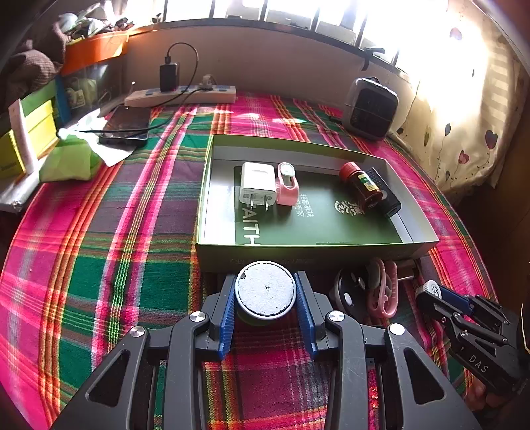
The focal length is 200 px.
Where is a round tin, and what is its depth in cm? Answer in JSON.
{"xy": [265, 289], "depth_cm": 10.3}
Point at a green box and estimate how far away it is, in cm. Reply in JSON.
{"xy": [364, 251], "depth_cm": 14.4}
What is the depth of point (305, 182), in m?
0.230
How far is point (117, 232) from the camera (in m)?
0.148
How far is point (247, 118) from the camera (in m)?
0.330
